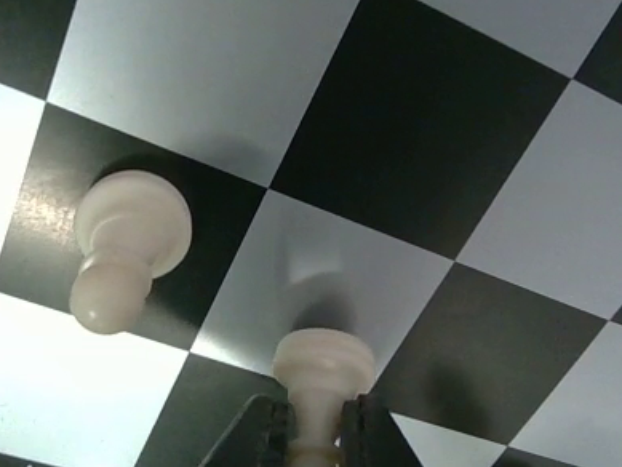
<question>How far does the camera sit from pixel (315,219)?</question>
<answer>About 3.6 inches.</answer>
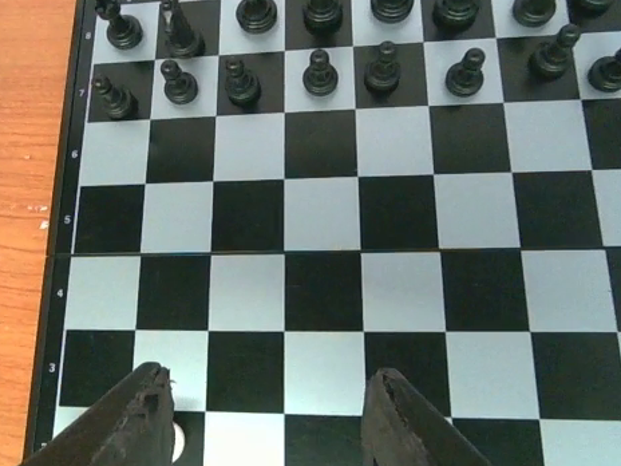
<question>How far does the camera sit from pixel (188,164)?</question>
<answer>About 9.1 inches.</answer>
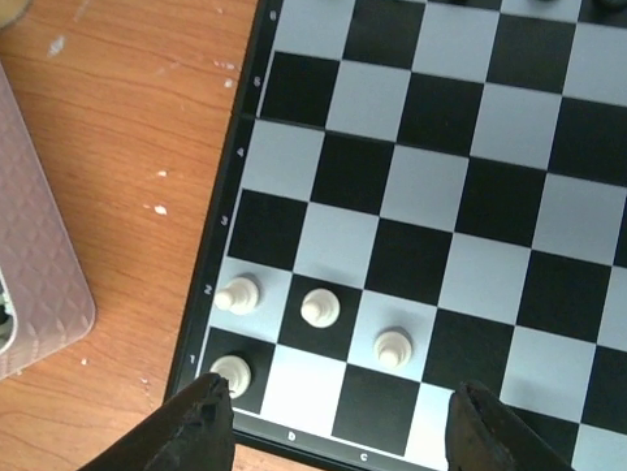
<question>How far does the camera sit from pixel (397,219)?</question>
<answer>About 8.4 inches.</answer>
